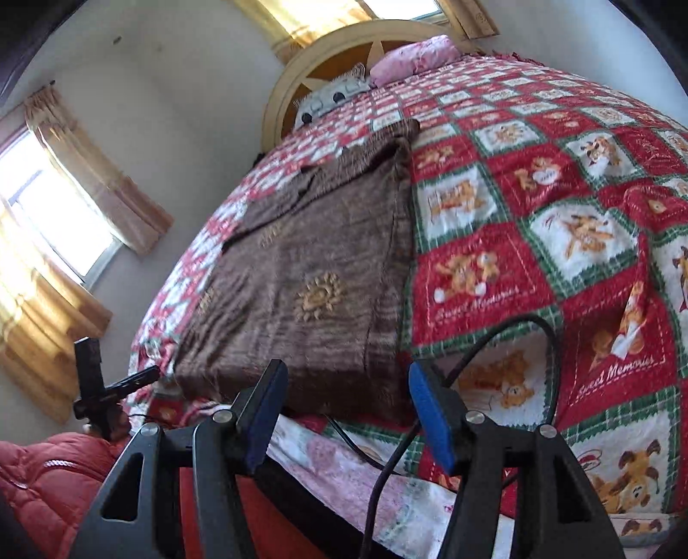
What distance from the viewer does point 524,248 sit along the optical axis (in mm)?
155

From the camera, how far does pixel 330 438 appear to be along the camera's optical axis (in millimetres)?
196

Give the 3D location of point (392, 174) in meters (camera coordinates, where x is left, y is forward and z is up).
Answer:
(-0.055, 0.287, 0.144)

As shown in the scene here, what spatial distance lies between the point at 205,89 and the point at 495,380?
2.669m

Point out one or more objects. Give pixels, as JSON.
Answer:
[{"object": "black cable", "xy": [554, 358]}]

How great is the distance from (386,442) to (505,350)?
0.106 meters

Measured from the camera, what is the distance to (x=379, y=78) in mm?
1147

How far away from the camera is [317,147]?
2.374ft

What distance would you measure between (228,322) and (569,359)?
360 millimetres

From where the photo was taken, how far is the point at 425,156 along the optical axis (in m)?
0.295

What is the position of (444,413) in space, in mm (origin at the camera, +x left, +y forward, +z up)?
(-32, 75, -37)

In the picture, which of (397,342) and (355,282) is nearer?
(397,342)

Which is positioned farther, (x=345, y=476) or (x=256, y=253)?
(x=256, y=253)

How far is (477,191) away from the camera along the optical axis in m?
0.216

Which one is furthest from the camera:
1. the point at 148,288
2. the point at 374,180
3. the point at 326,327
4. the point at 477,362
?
the point at 148,288

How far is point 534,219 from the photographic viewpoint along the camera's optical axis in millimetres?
165

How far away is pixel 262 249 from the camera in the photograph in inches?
15.81

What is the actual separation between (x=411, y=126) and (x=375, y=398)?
1.325ft
